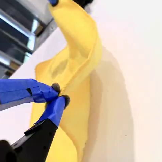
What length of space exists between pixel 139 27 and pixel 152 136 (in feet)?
0.602

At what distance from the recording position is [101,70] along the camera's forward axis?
0.277m

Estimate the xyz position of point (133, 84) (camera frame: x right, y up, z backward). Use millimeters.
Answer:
(76, -5, -225)

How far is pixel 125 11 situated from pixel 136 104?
203 millimetres

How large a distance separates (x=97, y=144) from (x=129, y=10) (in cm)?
25.7

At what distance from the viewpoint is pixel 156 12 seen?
0.262 meters

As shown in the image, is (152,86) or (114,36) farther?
(114,36)

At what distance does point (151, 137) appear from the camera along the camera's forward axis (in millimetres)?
179

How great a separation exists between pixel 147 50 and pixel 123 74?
0.168 ft

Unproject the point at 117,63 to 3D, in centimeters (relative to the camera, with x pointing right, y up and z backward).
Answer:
(6.1, 3.1, -26.3)

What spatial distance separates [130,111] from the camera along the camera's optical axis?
20.9cm

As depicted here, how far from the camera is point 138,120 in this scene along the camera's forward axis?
19.7 cm

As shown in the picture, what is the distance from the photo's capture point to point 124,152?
18.9cm

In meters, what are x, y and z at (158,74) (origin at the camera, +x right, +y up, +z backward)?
(0.104, 0.009, -0.209)

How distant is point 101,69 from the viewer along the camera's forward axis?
27.9 cm

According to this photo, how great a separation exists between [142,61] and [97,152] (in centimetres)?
14.6

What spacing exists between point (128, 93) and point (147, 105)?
0.032 m

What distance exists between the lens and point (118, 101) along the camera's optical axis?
0.226m

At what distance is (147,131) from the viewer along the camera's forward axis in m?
0.184
